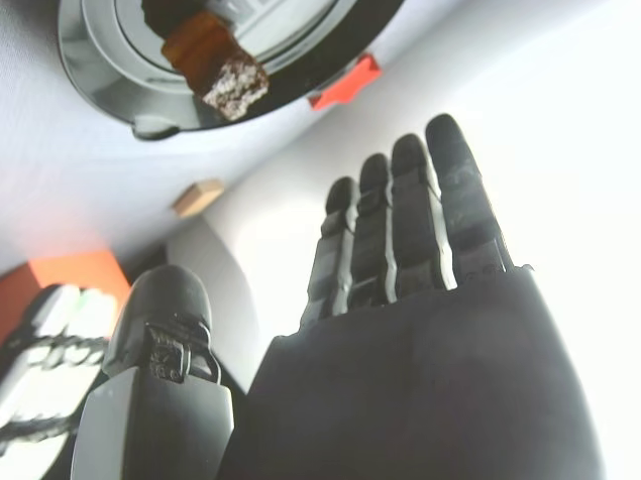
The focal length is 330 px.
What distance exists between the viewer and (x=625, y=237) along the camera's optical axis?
26.3cm

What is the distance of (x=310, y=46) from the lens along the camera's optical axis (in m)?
0.203

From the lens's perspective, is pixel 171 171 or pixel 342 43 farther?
pixel 171 171

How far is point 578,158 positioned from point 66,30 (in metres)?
0.327

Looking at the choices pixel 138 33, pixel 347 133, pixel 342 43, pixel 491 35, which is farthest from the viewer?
pixel 347 133

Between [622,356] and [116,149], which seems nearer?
[116,149]

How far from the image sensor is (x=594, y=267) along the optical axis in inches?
11.20

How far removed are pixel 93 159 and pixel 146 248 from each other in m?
0.296

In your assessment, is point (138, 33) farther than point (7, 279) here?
No

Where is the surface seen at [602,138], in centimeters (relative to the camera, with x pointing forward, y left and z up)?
(24.6, -22.0, 8.0)

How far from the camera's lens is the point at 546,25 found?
0.235m

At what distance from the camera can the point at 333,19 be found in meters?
0.189

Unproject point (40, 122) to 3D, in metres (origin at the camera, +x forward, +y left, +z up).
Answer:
(0.164, 0.131, 0.055)

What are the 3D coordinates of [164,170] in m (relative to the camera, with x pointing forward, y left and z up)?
(0.282, 0.126, 0.056)

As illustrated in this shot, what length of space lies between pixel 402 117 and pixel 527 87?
0.102 meters

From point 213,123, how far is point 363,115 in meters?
0.170

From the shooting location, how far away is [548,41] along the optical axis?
0.238m

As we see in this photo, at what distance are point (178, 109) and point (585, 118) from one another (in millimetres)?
288

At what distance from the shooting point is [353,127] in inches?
13.19

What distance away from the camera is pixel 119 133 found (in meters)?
0.204

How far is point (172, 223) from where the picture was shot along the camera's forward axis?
0.433 m

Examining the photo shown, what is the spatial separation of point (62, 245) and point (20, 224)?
3.33 inches

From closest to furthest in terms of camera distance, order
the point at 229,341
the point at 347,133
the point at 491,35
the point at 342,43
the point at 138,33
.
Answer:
the point at 138,33 < the point at 342,43 < the point at 491,35 < the point at 347,133 < the point at 229,341
